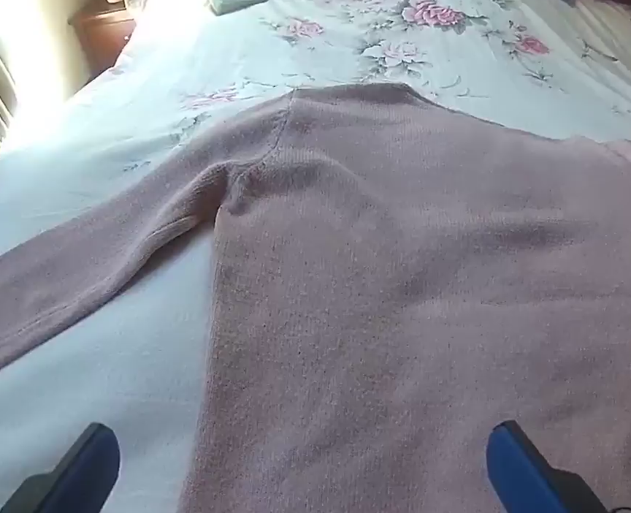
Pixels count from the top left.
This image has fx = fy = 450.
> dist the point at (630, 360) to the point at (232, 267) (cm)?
30.8
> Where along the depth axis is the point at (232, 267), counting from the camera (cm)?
33.2
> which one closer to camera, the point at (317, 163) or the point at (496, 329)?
point at (496, 329)
